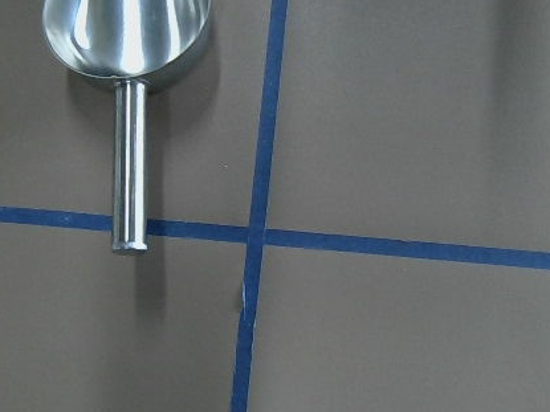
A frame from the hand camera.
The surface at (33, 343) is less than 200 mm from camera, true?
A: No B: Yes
A

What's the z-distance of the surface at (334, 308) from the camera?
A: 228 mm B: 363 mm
B

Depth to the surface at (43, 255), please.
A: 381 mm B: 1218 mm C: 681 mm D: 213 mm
A

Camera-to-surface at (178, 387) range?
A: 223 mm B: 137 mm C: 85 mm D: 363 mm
D

